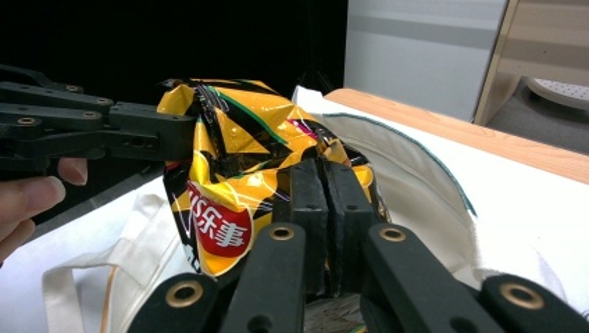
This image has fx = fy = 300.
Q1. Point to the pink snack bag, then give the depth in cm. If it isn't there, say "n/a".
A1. n/a

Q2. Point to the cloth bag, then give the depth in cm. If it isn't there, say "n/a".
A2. (409, 181), 21.2 cm

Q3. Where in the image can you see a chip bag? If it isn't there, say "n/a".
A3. (229, 181)

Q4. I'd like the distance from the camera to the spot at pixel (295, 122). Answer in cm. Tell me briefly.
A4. About 15.9 cm from the camera.

